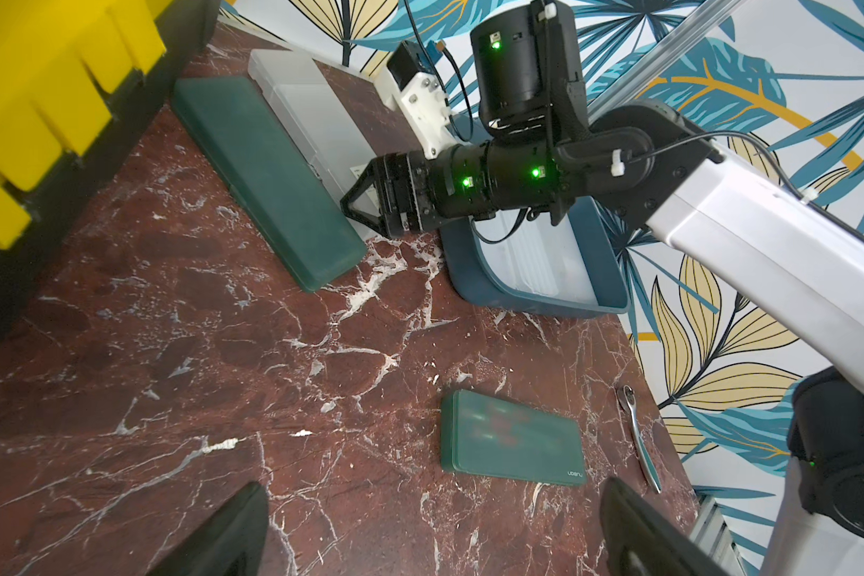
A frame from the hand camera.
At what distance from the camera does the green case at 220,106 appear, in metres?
0.309 m
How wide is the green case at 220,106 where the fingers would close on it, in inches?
2.9 in
